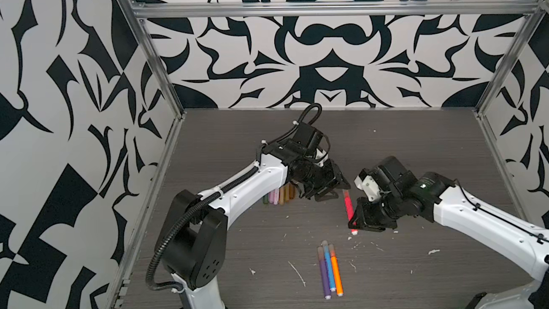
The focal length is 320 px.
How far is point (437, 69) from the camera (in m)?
1.152
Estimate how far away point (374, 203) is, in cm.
70.6
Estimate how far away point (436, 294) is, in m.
0.813
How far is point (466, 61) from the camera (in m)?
1.118
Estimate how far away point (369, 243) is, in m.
0.901
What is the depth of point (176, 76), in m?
1.152
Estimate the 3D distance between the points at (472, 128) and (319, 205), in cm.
67.2
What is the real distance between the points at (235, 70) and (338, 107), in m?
0.419
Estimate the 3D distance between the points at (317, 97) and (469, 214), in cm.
81.6
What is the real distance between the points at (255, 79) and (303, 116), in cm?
51.1
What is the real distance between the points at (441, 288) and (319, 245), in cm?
33.2
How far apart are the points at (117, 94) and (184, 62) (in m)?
0.269
